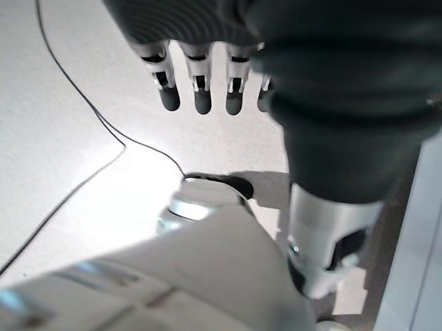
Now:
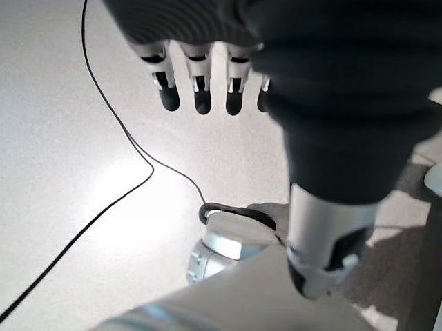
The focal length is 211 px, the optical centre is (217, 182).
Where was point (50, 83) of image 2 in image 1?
[12, 71]
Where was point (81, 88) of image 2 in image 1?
[45, 73]
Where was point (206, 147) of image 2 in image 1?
[181, 120]
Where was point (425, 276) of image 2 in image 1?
[392, 214]
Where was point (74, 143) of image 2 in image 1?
[47, 130]
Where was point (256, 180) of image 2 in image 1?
[233, 147]
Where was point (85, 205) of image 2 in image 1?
[69, 190]
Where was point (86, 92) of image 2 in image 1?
[51, 77]
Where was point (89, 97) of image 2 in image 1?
[55, 81]
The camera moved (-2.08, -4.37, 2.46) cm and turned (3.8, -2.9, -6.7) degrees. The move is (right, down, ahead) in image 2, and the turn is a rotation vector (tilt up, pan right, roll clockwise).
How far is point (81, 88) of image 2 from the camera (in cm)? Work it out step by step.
Match in image 1: (45, 73)
Lens distortion: small
Without the rotation = (45, 73) rotated by (-3.8, 2.9, 6.7) degrees = (79, 77)
Disparity in y = 77 - 88 = -11 px
Pixels from centre = 77 - 182 = -105 px
Depth = (focal length · move down - pixels from centre · move ahead) / disparity = (211 · (-4.37) - (-105) · 2.46) / (-11) = (-922.07 - (-258.3)) / (-11) = -663.77 / (-11) = 60.3 cm
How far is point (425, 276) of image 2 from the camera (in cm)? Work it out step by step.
Match in image 1: (392, 214)
Lens distortion: too large to triangulate
Depth ≈ 48.6 cm
